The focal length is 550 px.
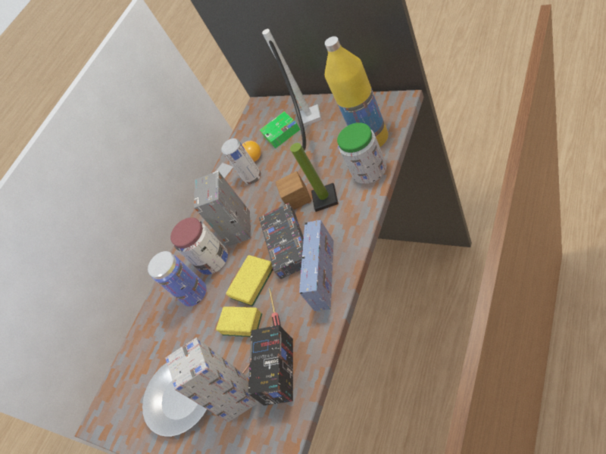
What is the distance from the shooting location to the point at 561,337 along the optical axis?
5.738 feet

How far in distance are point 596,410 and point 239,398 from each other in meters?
1.12

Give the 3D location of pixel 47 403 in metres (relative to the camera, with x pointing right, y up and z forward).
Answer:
(-0.638, -0.441, 1.374)

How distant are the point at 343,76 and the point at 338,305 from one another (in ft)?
1.65

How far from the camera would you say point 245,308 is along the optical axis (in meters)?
1.23

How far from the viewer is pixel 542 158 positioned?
48.11 inches

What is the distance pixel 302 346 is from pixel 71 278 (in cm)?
65.3

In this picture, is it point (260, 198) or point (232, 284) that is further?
point (260, 198)

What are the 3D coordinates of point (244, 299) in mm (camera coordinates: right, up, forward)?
(-133, -164, 1250)

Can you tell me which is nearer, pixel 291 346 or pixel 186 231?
pixel 291 346

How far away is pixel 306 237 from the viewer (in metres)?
1.20

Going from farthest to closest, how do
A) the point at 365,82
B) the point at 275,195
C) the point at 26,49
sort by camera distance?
1. the point at 26,49
2. the point at 275,195
3. the point at 365,82

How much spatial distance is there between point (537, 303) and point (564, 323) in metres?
0.50

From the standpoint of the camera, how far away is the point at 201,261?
4.309 feet

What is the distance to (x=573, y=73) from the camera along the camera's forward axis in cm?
233.0

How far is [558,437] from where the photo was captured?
1597mm

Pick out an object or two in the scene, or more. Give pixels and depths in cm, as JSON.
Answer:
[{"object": "jar", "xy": [176, 278], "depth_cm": 124.2}, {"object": "cube", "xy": [293, 191], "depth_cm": 133.3}]

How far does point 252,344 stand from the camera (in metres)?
1.11
